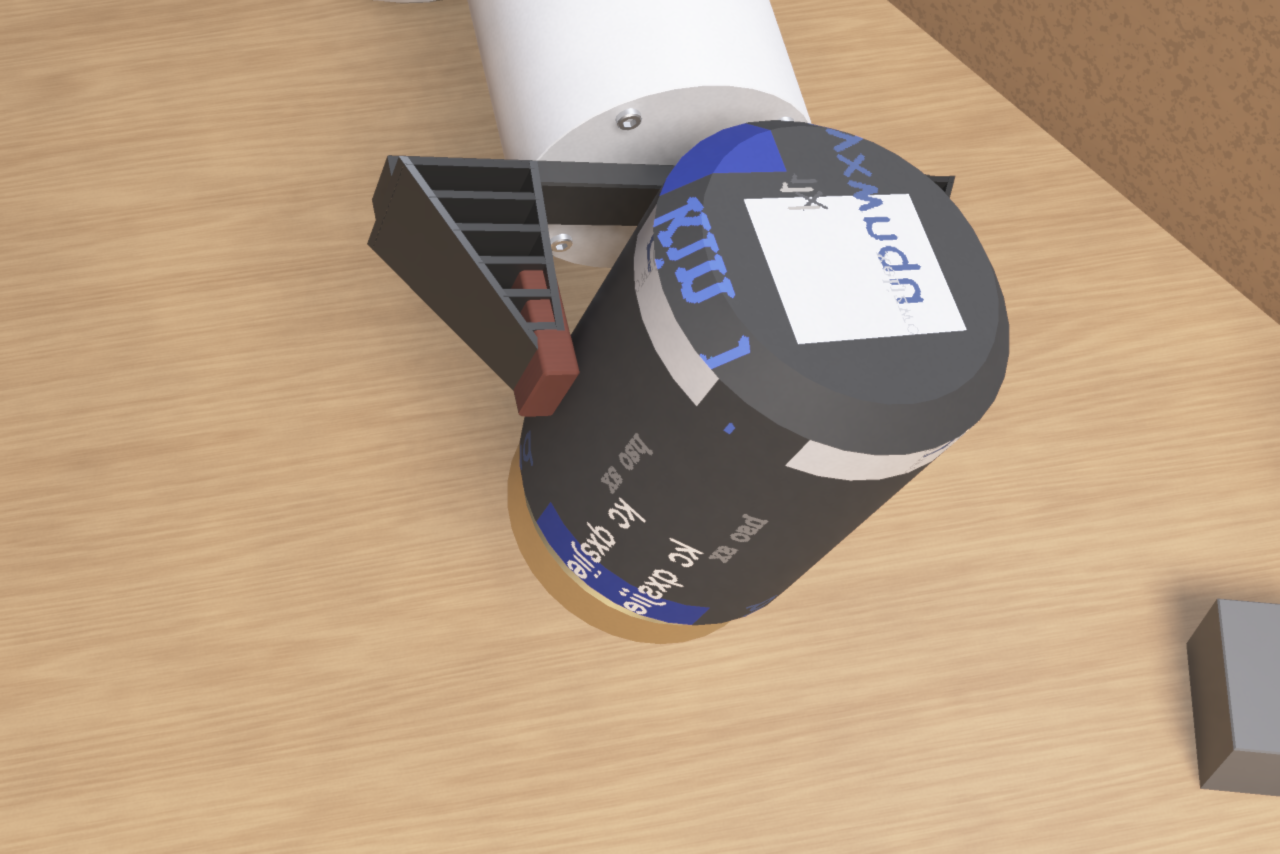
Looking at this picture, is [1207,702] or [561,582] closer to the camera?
[561,582]

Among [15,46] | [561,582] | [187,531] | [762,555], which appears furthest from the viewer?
[15,46]

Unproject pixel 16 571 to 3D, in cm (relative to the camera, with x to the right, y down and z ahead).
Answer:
(-19.8, 4.6, 47.8)

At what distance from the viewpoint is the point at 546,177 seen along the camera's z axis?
0.291 m

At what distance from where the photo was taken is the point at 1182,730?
443 millimetres

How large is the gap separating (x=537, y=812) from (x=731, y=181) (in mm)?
244

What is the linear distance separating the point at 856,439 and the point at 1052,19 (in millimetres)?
354

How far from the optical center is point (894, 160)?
0.264 metres

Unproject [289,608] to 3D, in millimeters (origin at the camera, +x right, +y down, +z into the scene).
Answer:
(-109, 57, 470)

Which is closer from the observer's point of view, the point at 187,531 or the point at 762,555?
the point at 762,555

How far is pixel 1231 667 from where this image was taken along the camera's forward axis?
420 mm

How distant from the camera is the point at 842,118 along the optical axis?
1.900ft

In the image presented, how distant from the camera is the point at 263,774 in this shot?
441 mm

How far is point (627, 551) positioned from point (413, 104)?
352 mm

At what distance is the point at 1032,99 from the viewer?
57.1 cm

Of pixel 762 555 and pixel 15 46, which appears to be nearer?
pixel 762 555

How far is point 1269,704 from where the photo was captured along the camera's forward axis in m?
0.414

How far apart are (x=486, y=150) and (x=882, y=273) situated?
0.348 meters

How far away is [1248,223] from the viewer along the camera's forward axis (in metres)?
0.510

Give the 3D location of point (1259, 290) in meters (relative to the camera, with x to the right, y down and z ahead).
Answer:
(0.215, -0.047, 0.522)

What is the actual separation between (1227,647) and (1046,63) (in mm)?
236

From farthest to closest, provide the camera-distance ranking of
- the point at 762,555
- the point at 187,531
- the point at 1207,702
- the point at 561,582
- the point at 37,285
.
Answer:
1. the point at 37,285
2. the point at 187,531
3. the point at 1207,702
4. the point at 561,582
5. the point at 762,555

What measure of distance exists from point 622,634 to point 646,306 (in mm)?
92
